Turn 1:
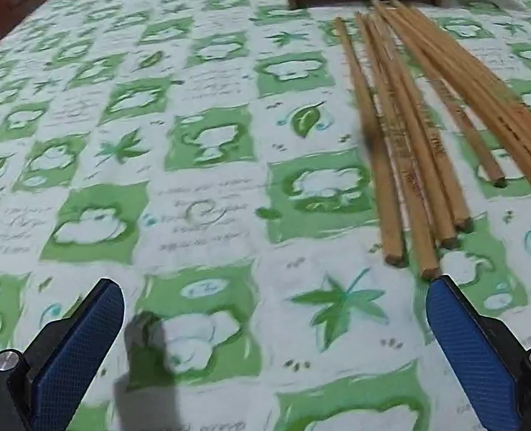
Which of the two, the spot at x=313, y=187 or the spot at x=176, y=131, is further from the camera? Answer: the spot at x=176, y=131
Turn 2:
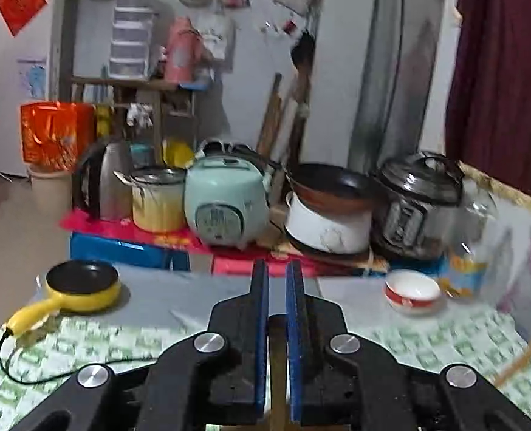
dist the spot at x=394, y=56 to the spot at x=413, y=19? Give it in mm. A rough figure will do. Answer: 290 mm
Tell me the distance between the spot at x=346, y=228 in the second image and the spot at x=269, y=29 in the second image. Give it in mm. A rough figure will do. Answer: 1753 mm
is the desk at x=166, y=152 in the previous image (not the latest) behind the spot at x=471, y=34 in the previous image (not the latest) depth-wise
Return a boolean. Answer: false
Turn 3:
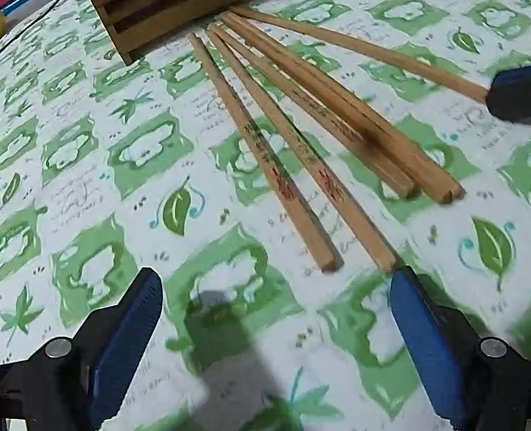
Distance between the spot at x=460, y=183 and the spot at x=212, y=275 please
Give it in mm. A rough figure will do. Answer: 105 mm
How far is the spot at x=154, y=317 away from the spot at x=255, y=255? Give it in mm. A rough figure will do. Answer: 46 mm
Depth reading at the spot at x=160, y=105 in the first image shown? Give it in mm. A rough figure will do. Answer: 200 mm
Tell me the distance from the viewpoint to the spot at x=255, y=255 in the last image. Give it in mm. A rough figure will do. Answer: 141 mm
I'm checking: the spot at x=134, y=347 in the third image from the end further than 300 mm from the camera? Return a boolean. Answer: false
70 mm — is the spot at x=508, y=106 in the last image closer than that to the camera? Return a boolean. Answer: false
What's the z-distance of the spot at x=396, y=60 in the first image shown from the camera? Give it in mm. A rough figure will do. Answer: 200 mm
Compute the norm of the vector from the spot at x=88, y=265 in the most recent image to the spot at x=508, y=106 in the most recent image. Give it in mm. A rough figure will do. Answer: 202 mm
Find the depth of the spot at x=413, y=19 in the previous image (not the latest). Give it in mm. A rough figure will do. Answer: 1988 mm
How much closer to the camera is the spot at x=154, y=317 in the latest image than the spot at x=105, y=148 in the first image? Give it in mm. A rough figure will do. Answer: 72 mm
